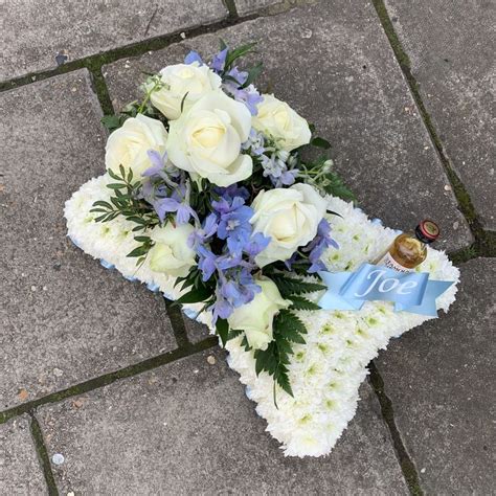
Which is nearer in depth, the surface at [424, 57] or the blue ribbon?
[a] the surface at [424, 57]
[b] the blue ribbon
[b]

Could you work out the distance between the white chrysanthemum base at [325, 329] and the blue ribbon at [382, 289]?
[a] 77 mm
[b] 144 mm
[a]

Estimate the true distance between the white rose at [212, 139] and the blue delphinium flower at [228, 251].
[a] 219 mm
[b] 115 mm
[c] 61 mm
[b]

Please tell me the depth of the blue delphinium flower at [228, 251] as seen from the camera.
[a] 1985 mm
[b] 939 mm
[b]

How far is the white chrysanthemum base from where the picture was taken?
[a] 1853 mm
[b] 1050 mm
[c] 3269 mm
[b]

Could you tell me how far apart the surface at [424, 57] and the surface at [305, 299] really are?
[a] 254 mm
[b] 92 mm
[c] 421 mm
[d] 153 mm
[c]

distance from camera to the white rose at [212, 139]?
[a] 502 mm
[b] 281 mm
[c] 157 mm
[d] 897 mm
[d]

